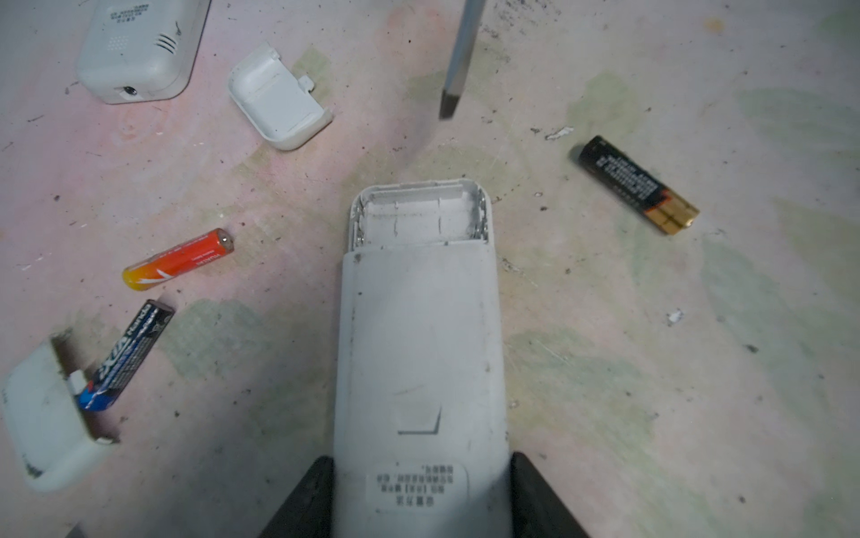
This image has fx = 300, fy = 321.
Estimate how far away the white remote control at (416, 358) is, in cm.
9.3
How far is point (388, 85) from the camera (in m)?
0.144
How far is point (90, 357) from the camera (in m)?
0.129
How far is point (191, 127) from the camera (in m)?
0.154
